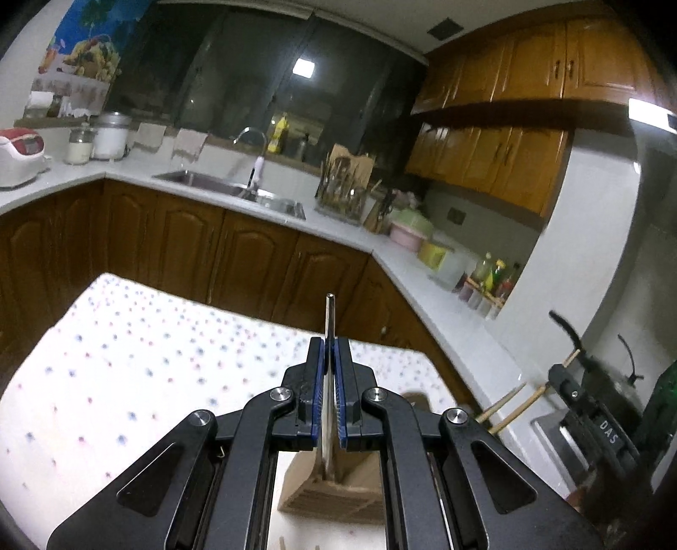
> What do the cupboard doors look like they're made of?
They look like they're made of brown wood.
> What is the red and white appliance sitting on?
The kitchen countertop
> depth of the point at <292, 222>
44.1 inches
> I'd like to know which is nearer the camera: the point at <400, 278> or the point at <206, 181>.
the point at <400, 278>
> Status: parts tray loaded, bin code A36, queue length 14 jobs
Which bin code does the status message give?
The bin code is A36.
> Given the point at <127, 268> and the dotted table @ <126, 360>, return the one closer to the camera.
the dotted table @ <126, 360>
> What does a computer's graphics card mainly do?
Renders images for the display
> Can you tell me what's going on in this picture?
A black gripper holds a thin, silvery object upright over a table with a spotted white cover, in a kitchen with brown cabinets and a sink under dark windows.
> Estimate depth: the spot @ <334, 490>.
6.2 inches
